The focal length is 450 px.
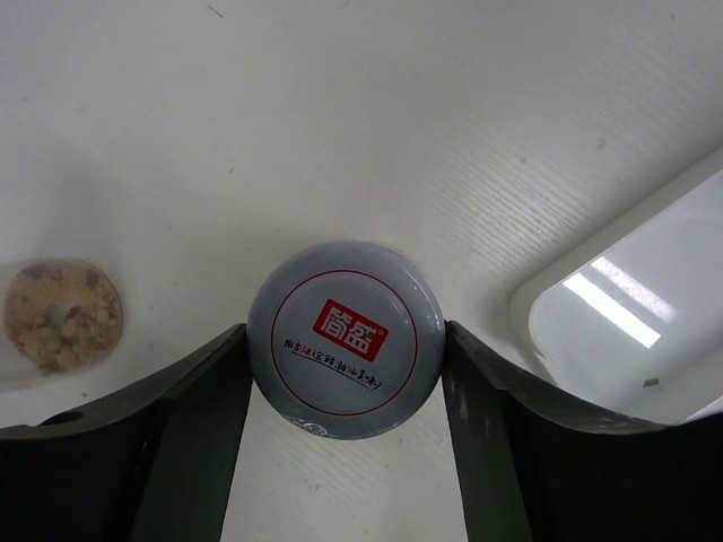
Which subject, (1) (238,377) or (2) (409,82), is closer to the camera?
(1) (238,377)

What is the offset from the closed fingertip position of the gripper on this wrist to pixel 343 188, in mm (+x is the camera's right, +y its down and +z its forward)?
(-5, -62, 75)

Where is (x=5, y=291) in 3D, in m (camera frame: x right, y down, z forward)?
(-0.197, 0.010, 0.243)

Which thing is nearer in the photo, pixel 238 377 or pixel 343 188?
pixel 238 377

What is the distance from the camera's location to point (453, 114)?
0.714 feet

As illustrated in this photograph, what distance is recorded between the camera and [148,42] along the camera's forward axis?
228mm

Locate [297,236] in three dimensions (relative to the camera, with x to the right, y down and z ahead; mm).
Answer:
(-34, -19, 227)

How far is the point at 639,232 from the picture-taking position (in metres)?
0.210

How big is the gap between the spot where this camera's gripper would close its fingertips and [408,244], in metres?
0.086

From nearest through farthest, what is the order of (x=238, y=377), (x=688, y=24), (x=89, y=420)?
(x=89, y=420)
(x=238, y=377)
(x=688, y=24)

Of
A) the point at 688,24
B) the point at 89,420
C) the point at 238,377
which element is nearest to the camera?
the point at 89,420

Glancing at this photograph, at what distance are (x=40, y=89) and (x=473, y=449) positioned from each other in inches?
10.80

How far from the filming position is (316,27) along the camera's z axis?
22.1 centimetres

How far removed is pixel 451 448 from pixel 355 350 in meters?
0.125

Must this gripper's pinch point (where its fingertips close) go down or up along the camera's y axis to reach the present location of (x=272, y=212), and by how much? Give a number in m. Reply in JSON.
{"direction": "up", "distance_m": 0.050}

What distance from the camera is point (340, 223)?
8.86 inches

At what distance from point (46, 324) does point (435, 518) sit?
0.745 ft

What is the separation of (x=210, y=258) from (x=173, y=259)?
0.020m

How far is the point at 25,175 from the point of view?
23.7 cm

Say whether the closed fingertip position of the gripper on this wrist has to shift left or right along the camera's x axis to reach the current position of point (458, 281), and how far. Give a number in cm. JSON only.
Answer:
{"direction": "right", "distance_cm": 5.2}

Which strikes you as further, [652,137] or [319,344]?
[652,137]

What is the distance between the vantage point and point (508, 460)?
79mm

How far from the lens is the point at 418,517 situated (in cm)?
23.0

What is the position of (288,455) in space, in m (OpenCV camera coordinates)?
(-0.039, 0.095, 0.234)

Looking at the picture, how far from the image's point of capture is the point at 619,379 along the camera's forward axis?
0.215 m

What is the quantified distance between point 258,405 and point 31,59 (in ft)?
0.718

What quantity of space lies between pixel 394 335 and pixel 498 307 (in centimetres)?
10.6
